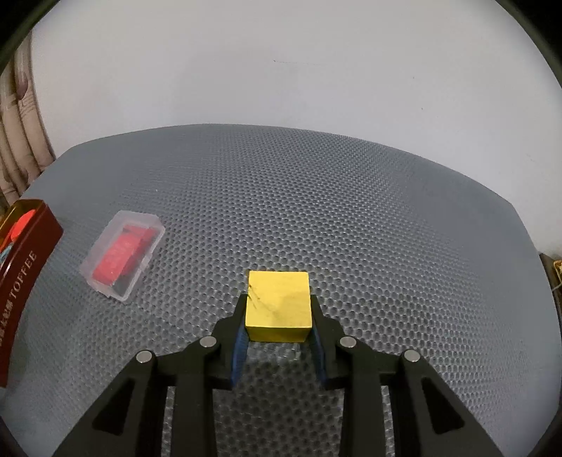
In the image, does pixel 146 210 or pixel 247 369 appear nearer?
pixel 247 369

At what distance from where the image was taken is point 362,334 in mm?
145

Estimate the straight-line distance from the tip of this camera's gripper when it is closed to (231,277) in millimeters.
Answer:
66

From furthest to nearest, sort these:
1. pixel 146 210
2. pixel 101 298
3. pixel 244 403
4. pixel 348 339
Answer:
pixel 146 210 > pixel 101 298 > pixel 244 403 > pixel 348 339

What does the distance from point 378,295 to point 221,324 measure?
5.29 inches

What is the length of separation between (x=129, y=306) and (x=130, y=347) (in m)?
0.04

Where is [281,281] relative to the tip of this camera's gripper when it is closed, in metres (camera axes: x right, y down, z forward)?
(-0.001, -0.015, -0.022)

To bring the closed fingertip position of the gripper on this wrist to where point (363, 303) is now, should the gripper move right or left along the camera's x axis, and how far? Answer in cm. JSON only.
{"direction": "right", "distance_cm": 6.6}

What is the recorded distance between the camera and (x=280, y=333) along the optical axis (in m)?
0.10

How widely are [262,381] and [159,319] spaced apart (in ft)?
0.32

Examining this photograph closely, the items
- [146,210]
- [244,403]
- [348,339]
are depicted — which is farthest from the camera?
[146,210]

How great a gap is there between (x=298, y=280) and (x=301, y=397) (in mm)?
85

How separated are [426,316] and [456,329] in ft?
0.13

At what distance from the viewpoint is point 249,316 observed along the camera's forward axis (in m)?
0.09

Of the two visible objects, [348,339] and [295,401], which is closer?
[348,339]

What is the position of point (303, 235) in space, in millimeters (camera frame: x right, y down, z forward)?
(21, -3, 209)

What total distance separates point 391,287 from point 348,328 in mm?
57

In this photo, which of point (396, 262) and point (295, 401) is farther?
point (396, 262)

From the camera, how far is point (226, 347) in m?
0.07

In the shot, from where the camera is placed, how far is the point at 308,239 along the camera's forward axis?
204 mm

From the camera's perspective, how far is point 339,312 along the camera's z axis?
15.9cm

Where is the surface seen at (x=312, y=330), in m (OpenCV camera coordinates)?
(0.014, 0.041, 0.091)

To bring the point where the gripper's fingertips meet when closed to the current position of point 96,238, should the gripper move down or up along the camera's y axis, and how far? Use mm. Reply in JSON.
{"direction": "up", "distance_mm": 36}

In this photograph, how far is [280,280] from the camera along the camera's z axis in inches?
4.24

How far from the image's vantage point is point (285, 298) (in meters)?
0.10

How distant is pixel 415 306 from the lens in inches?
6.21

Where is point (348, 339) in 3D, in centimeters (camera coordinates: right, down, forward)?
(2.6, 3.9, 7.5)
